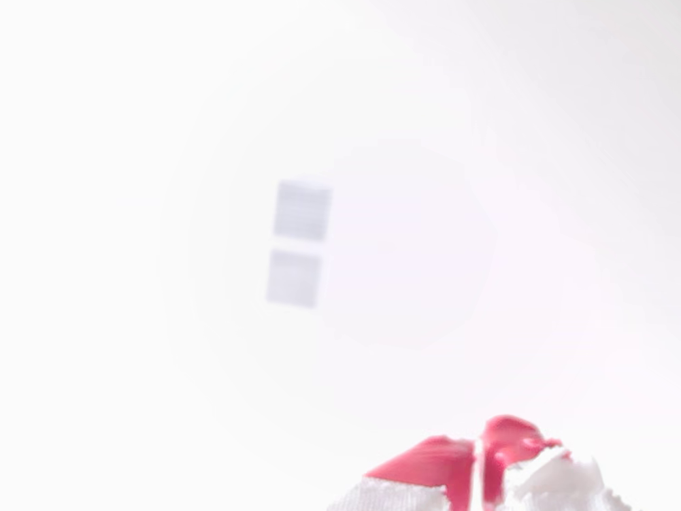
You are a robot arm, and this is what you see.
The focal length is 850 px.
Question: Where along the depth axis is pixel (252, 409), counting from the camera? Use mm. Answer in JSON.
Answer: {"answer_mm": 652}

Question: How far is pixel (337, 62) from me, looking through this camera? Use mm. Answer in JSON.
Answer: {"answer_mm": 593}

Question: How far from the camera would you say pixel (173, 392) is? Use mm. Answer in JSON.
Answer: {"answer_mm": 659}

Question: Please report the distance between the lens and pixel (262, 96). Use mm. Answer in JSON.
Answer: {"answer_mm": 605}

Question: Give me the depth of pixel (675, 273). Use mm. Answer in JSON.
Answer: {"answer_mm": 585}

